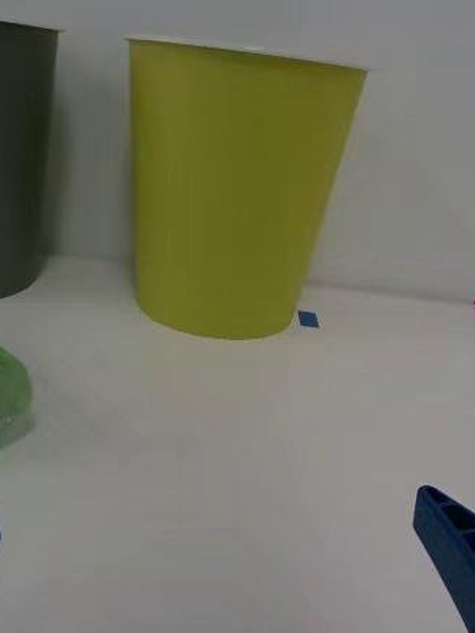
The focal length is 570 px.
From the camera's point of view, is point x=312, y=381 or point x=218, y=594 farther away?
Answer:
point x=312, y=381
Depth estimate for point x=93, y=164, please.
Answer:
60.7 cm
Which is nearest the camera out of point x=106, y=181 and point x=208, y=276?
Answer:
point x=208, y=276
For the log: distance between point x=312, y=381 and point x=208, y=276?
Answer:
12.1 cm
